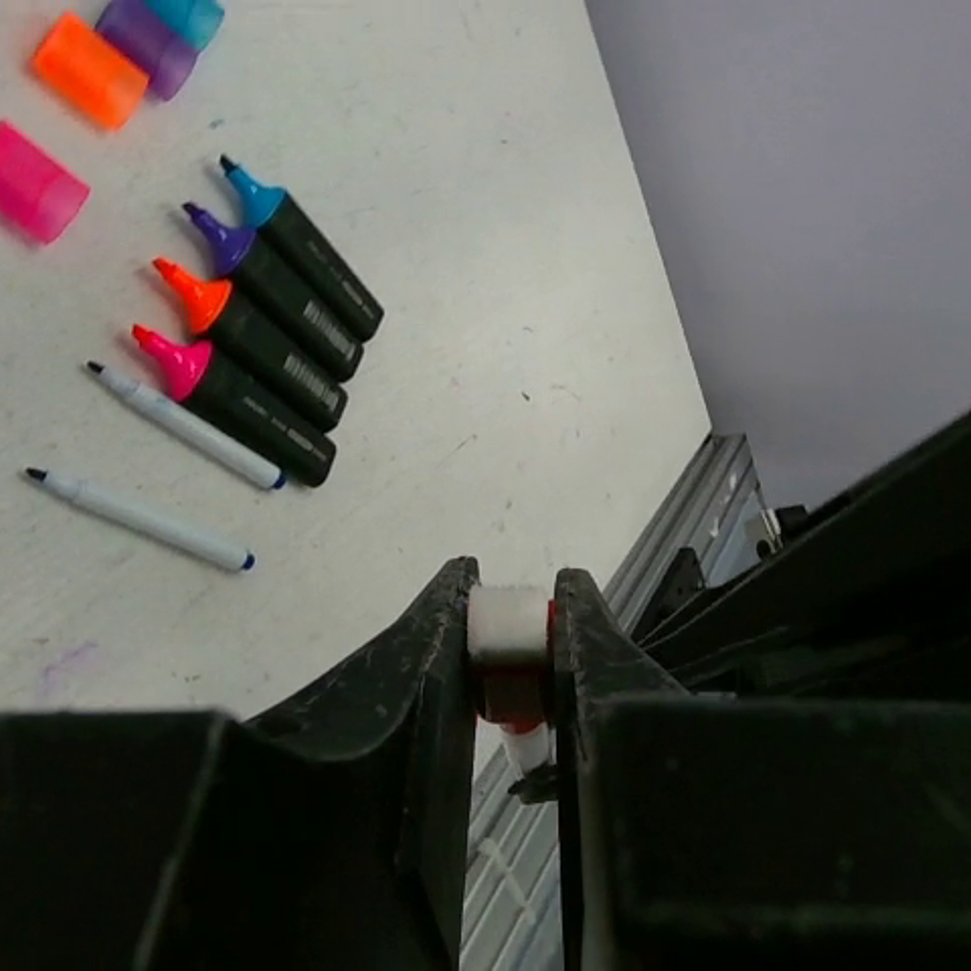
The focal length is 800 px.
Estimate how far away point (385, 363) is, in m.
0.403
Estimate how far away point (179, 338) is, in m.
0.308
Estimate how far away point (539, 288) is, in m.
0.530
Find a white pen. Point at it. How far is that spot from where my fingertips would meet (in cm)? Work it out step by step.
Where the fingertips would meet: pixel (520, 582), depth: about 14.9 cm
White pen: pixel (81, 494), depth: about 26.4 cm
Ahead = object depth - fingertip depth = 26.4 - 14.9 = 11.5 cm
Right of the fingertips: about -15.1 cm
Down from the fingertips: about -1.6 cm
Straight-line distance = sqrt(ahead^2 + right^2 + down^2) = sqrt(11.5^2 + (-15.1)^2 + (-1.6)^2) = 19.0 cm
